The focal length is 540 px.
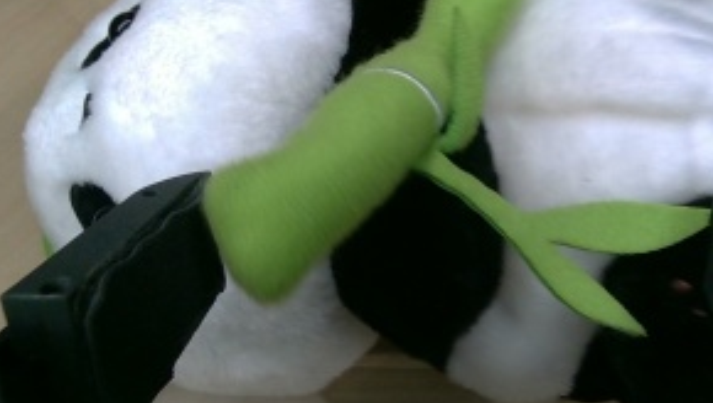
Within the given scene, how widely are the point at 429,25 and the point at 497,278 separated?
56 mm

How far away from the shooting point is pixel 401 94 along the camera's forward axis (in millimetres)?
89

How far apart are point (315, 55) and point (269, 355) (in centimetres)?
7.7

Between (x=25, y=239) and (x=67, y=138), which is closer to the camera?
(x=67, y=138)

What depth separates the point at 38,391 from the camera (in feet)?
0.22

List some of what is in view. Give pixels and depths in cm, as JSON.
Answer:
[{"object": "green bamboo stalk", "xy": [372, 143], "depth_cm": 8.6}, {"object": "panda", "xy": [630, 97], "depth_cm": 10.3}]

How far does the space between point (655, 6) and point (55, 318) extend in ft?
0.39

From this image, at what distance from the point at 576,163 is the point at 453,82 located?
3.2 cm

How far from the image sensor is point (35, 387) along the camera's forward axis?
6.6 centimetres

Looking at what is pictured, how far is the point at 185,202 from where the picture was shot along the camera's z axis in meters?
0.09

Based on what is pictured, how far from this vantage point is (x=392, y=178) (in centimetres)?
8.9

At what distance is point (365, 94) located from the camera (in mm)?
88

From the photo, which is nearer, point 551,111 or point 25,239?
point 551,111

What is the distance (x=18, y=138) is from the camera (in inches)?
10.40

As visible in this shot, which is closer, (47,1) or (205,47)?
(205,47)

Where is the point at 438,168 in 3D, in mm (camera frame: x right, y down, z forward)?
(15, -6, 94)

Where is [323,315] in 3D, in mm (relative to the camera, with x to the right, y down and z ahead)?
(-8, 29, 139)

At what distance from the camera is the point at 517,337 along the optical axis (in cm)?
11.8
